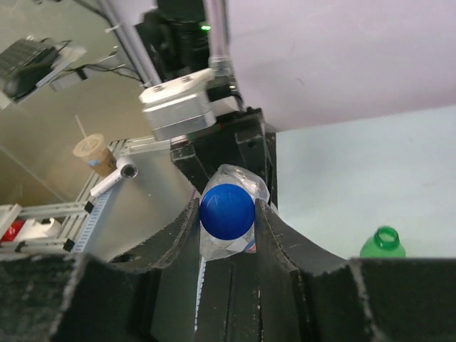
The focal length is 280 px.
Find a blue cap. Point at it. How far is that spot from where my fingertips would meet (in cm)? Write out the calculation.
Where the fingertips would meet: pixel (228, 204), depth ≈ 14.9 cm
Blue cap: pixel (226, 208), depth ≈ 14.2 cm
Forward = object depth - fingertip depth = 14.2 - 14.9 = -0.7 cm
Right of the fingertips ≈ -0.1 cm
Down from the fingertips ≈ 0.1 cm
Straight-line distance = √(forward² + right² + down²) = √((-0.7)² + (-0.1)² + 0.1²) = 0.7 cm
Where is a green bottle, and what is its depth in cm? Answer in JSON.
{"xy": [383, 245], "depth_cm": 37.3}
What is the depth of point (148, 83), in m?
0.78
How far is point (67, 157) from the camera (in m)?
1.34
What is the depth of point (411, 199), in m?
0.56
